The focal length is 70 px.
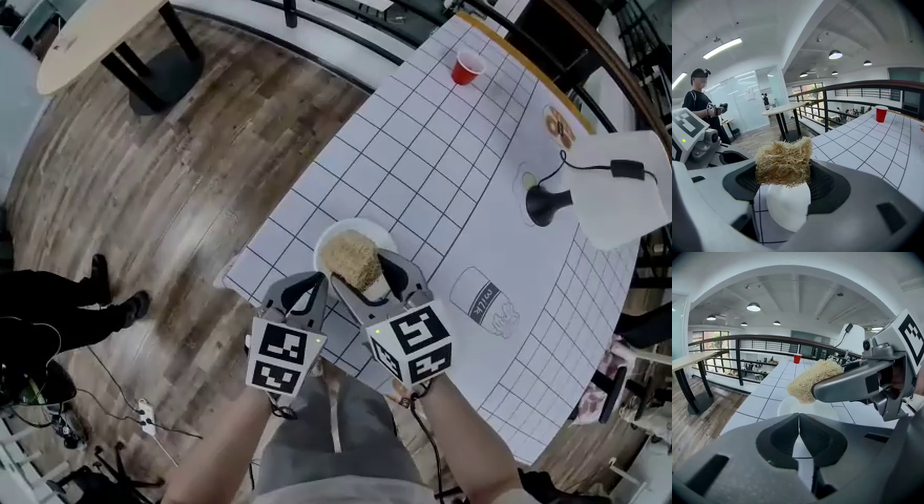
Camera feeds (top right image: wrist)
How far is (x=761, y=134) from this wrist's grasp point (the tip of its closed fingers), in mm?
2626

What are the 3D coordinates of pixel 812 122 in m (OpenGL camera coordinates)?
(0.430, 0.108, -2.208)

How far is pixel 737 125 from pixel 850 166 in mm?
3729

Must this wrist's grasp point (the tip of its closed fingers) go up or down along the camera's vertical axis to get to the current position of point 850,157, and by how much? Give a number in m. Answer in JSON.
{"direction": "down", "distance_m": 0.042}

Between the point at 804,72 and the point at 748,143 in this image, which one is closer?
the point at 748,143

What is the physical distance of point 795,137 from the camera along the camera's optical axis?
180.0 centimetres

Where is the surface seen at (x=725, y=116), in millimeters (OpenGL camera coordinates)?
(-3107, 413, -2312)

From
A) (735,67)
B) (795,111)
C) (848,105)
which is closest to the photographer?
(795,111)

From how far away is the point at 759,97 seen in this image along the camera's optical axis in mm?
2707

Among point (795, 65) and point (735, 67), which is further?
point (795, 65)

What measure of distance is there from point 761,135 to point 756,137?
0.180 meters

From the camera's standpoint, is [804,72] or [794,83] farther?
[794,83]

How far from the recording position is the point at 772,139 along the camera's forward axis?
192.6 centimetres

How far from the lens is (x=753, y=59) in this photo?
203.7cm

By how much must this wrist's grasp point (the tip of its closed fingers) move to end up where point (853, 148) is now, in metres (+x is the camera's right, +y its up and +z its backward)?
(0.214, -0.025, -0.119)

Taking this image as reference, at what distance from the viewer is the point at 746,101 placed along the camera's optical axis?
8.327 feet

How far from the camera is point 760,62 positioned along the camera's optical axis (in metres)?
2.204

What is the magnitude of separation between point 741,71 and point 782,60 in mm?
1725

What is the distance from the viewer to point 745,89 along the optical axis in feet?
7.824

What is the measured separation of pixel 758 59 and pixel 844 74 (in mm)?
6713

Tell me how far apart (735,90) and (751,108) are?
1010 millimetres

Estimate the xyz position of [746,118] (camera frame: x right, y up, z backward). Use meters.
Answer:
(-2.202, 0.329, -2.741)

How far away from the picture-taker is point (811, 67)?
4980mm

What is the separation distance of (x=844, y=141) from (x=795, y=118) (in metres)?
1.458

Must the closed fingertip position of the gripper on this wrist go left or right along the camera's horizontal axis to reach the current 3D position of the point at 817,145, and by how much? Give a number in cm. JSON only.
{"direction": "right", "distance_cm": 9.8}

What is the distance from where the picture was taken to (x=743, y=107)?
255.3 cm

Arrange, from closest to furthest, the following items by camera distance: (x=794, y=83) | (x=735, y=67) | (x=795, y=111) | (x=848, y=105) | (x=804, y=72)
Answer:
1. (x=795, y=111)
2. (x=735, y=67)
3. (x=804, y=72)
4. (x=794, y=83)
5. (x=848, y=105)
